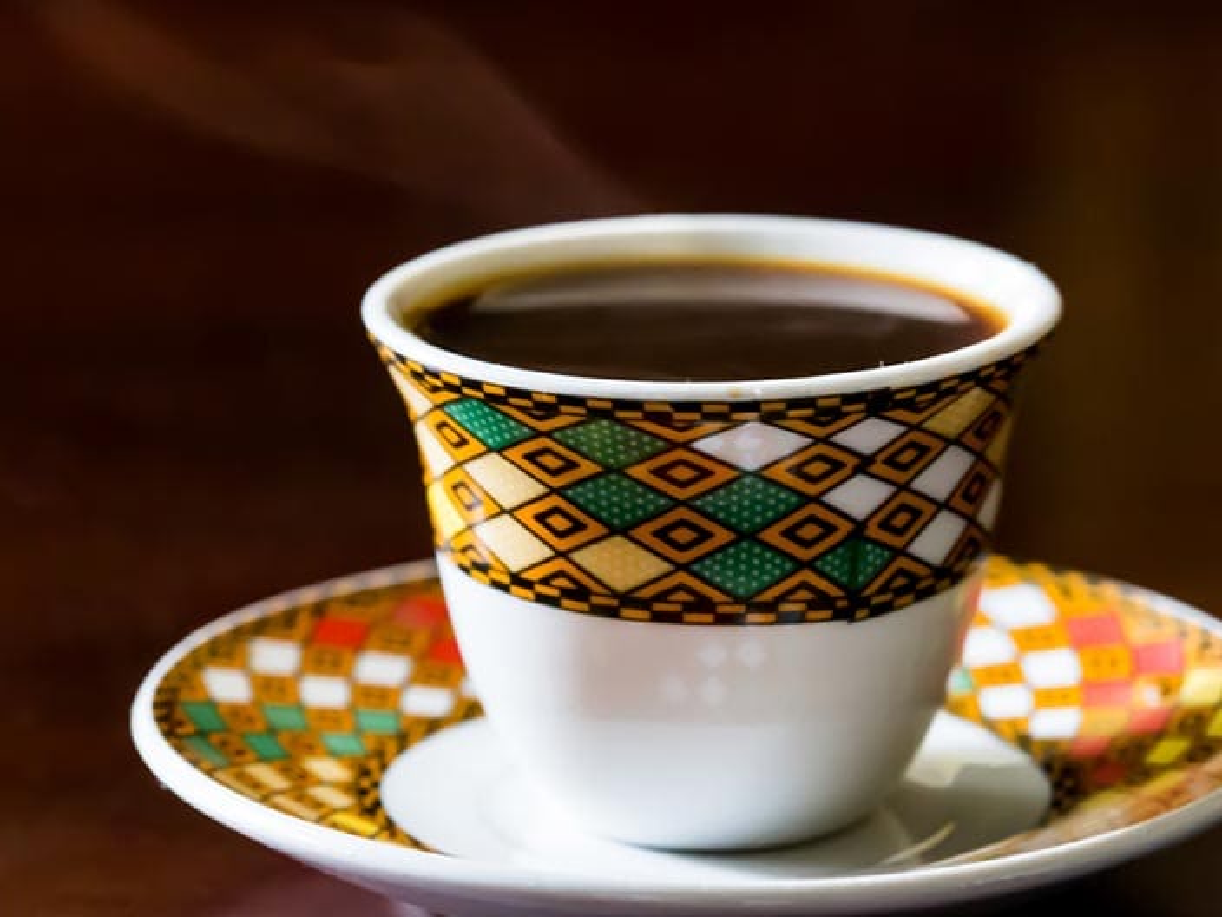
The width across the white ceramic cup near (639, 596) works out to 6.4 cm.
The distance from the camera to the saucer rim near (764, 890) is 25.4 cm.
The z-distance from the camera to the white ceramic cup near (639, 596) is 28.0 cm.
